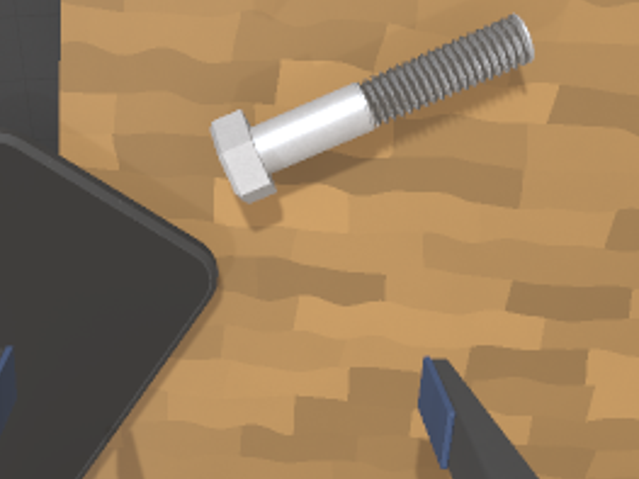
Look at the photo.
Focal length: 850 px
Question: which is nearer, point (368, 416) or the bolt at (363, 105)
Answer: The bolt at (363, 105)

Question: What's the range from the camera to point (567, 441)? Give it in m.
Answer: 0.247 m

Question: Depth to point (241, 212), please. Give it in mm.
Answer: 213 mm

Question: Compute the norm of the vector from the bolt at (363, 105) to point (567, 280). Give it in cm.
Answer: 7.8 cm

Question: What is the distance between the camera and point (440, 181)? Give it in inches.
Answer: 8.5 in

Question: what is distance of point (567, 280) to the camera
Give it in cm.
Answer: 22.9 cm

